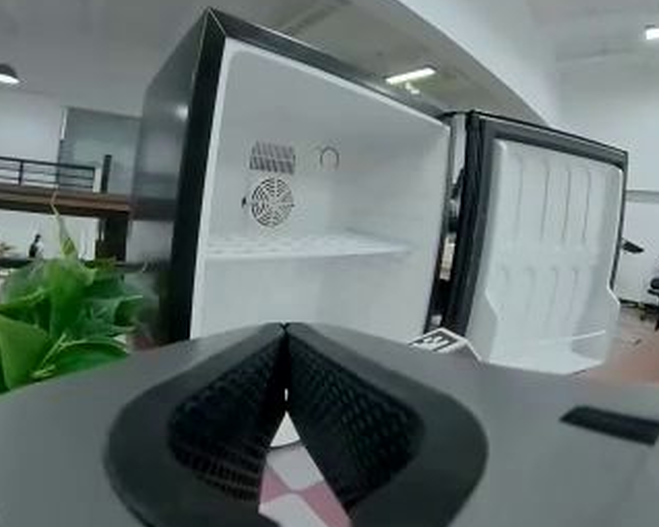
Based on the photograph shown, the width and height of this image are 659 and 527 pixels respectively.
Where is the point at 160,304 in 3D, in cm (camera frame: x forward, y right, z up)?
(25.6, -14.5, -4.2)

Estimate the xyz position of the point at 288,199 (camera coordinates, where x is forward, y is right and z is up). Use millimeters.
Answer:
(523, -70, 108)

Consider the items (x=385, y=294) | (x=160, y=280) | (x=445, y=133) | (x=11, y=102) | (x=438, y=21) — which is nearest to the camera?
(x=160, y=280)

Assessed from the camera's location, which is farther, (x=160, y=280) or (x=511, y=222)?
(x=511, y=222)

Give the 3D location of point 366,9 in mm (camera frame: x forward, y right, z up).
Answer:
(1363, 256, 1382)

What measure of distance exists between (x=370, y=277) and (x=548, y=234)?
320 mm

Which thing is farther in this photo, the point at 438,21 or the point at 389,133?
the point at 438,21

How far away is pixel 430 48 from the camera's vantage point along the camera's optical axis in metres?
1.785

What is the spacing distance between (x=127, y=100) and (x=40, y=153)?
66.90 inches

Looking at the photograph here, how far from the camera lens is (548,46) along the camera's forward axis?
3.019 m

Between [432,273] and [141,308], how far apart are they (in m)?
0.410

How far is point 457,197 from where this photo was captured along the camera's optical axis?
0.475 meters

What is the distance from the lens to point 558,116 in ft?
11.501

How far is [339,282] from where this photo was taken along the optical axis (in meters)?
0.640

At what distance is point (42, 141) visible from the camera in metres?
3.318

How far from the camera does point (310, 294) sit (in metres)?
0.636

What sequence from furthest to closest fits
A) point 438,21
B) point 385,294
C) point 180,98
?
point 438,21, point 385,294, point 180,98

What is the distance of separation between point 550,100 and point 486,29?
1991mm

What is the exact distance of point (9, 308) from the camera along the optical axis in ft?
0.535

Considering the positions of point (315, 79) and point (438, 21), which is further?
point (438, 21)

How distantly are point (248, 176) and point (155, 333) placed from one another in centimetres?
29.0

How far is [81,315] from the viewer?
0.234m

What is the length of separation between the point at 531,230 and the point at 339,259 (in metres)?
0.350
